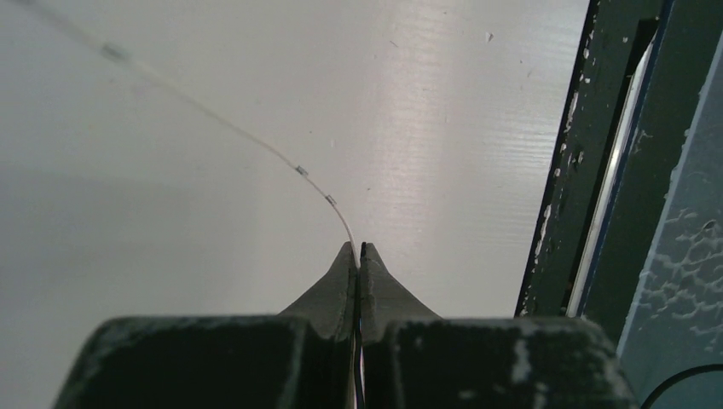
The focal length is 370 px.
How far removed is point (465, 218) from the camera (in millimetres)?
251

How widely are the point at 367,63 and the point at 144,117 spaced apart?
4.63 inches

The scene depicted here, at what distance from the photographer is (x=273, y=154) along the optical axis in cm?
20.1

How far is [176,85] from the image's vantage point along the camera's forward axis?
179 millimetres

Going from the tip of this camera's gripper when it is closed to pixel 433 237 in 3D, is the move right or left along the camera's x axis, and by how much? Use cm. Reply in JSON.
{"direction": "right", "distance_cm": 4.9}

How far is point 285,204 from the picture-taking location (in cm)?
21.1

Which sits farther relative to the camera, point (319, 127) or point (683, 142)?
point (683, 142)

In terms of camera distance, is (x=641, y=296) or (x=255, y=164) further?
(x=641, y=296)

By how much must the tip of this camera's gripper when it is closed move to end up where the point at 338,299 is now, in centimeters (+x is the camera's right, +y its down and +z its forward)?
(-0.4, 0.5, -6.2)

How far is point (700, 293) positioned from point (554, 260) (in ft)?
0.634

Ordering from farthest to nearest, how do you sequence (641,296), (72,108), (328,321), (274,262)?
(641,296) → (274,262) → (72,108) → (328,321)

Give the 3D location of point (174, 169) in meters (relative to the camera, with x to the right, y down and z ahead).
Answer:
(-0.098, -0.019, 0.188)

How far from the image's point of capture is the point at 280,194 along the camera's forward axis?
0.208 meters

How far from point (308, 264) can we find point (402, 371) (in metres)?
0.198

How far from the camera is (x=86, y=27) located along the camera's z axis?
16.2 cm

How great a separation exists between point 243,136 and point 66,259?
10.8cm

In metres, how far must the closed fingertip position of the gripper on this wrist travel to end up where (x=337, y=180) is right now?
0.076

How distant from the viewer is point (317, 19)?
0.190 metres

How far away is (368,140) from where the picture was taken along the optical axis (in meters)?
0.216

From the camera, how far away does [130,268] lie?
19.4 cm

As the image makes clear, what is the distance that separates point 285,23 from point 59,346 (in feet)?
0.682

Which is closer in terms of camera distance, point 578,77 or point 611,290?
point 578,77

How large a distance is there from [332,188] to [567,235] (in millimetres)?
191

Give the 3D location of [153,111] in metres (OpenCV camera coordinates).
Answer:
(-0.103, -0.046, 0.178)

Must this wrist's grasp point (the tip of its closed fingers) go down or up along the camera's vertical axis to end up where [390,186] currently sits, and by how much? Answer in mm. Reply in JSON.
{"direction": "up", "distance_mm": 30}

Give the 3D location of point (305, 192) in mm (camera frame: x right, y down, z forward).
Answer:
(-33, -7, 213)

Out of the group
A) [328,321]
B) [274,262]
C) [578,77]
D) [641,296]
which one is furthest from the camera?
[641,296]
